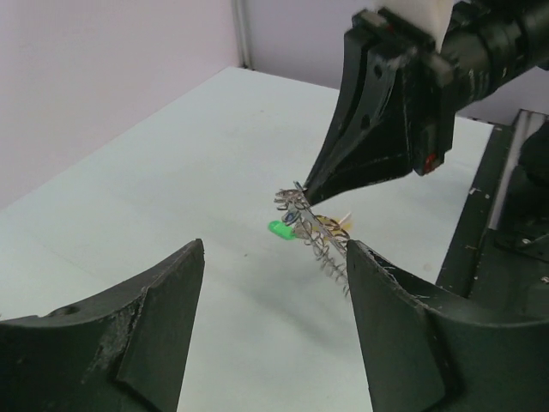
| distance from camera to point x=218, y=372 | 38cm |
| distance from camera to point x=134, y=316 | 8cm |
| distance from camera to point x=523, y=261 | 45cm |
| distance from camera to point x=107, y=99 | 70cm |
| distance from camera to point x=105, y=74 | 67cm |
